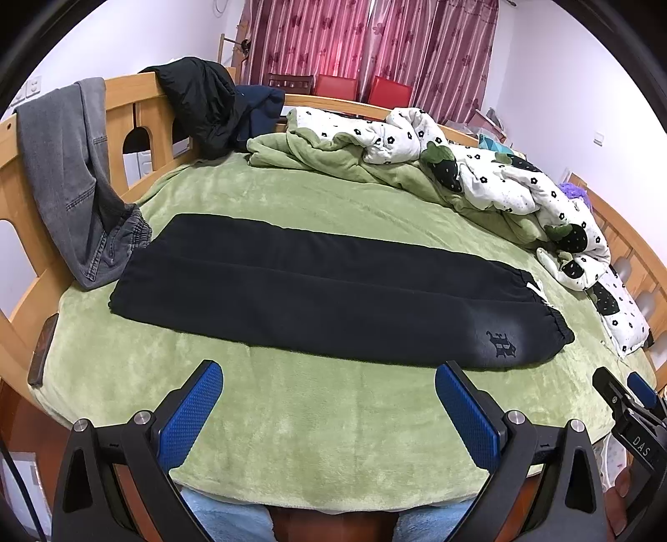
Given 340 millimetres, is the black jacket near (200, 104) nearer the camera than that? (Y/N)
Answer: N.
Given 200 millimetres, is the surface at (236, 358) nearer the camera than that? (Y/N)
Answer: N.
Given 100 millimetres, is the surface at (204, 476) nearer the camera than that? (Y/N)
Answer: N.
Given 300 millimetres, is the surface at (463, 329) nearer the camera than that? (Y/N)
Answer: N.
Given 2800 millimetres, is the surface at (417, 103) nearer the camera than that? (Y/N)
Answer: Y.
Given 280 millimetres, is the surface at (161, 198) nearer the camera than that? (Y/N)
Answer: N.
